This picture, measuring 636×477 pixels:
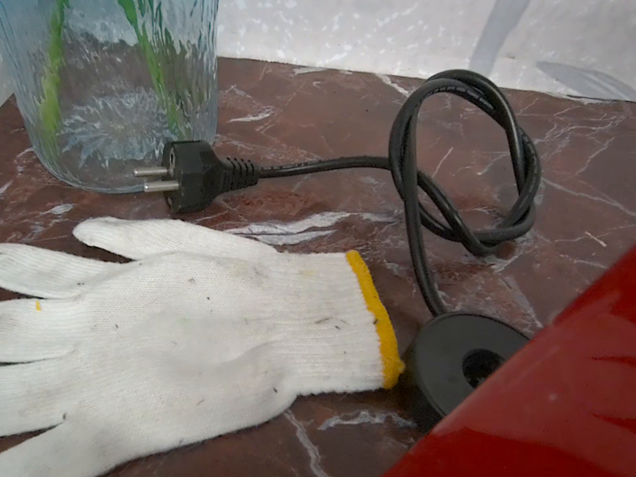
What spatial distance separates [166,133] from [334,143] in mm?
120

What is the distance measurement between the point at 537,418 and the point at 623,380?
0.020 meters

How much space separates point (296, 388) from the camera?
0.610ft

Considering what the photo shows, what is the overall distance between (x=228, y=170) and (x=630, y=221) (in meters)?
0.238

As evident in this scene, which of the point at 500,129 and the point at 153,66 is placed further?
the point at 500,129

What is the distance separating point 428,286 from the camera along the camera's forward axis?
22.6 centimetres

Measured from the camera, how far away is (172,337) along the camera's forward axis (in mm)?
186

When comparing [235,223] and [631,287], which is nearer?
[631,287]

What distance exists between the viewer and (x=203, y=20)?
239 mm

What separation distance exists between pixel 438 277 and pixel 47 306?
7.85 inches

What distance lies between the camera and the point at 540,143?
0.359m

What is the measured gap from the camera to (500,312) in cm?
24.4

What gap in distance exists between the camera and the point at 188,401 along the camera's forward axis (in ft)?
0.538

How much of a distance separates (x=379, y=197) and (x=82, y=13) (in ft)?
0.615

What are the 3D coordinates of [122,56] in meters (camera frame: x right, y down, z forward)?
(-0.099, -0.085, 0.216)

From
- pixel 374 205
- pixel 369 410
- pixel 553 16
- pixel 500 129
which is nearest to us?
pixel 369 410

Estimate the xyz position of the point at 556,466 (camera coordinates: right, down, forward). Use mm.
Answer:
(45, 42, 95)

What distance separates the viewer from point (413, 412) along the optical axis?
0.190 metres

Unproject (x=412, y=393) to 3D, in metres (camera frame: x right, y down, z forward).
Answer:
(0.037, 0.060, 0.190)

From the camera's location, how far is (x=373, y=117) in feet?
1.160

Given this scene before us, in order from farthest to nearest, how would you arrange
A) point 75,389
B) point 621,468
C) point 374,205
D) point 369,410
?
point 374,205 > point 369,410 > point 75,389 > point 621,468

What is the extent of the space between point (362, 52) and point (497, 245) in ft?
0.758
